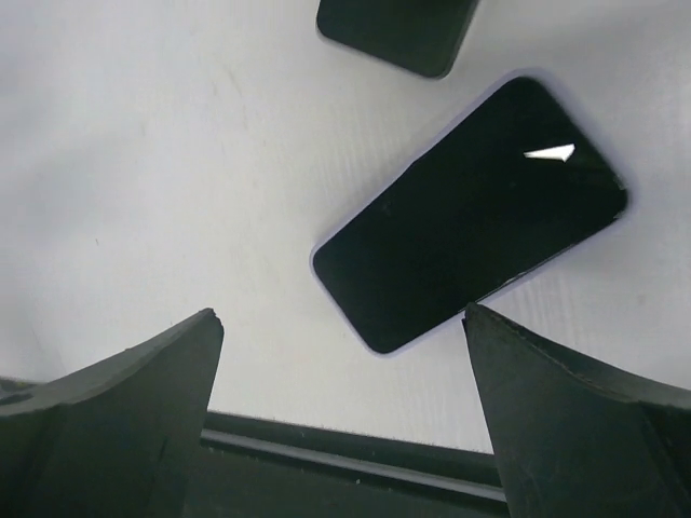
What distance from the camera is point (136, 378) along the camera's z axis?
0.292 feet

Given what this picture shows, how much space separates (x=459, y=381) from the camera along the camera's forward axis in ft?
0.750

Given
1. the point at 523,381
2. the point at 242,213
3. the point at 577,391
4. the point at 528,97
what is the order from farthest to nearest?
the point at 242,213 → the point at 528,97 → the point at 523,381 → the point at 577,391

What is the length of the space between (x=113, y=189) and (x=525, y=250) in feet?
1.005

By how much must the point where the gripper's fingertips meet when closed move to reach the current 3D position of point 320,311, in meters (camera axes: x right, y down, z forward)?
(-0.015, 0.011, 0.114)

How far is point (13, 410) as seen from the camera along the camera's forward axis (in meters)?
0.065

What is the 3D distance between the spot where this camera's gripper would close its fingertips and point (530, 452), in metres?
0.073

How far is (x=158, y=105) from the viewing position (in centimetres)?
28.1

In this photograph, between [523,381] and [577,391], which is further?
[523,381]

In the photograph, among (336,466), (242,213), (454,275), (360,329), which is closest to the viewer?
(454,275)

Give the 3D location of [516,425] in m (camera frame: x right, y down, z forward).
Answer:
(0.043, 0.041, 0.105)

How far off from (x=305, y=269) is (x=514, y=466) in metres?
0.174

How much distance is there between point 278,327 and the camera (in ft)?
0.938

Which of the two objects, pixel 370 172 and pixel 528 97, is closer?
pixel 528 97

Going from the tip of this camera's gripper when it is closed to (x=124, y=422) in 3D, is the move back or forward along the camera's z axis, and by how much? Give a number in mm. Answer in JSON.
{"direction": "back", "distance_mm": 65}

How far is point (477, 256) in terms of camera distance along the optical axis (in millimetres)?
196

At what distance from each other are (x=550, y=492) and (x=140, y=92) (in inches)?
12.48

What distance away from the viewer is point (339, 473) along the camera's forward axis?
299mm

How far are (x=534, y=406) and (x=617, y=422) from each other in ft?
0.098

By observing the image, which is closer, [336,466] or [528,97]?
[528,97]

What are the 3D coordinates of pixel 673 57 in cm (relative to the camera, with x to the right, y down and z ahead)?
(11.6, -7.3, 14.8)

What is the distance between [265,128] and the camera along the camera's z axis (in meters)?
0.244

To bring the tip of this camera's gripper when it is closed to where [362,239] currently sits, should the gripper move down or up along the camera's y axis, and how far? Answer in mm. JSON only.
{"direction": "up", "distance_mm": 31}

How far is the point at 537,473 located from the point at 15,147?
0.481 meters

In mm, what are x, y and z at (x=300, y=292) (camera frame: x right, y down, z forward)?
(-29, 18, 266)

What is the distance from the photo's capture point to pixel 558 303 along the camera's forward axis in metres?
0.191

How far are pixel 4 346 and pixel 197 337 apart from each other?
594 millimetres
